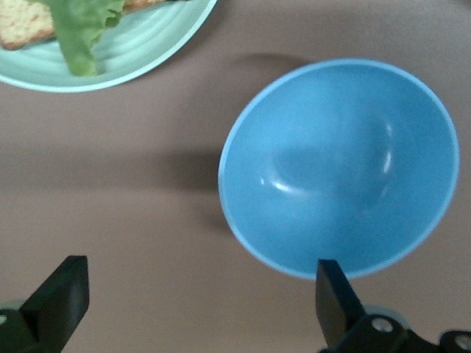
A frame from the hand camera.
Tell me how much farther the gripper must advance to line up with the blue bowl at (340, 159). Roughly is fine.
10 centimetres
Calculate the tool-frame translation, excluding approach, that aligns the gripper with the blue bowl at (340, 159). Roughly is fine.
9 centimetres to the right, 4 centimetres up
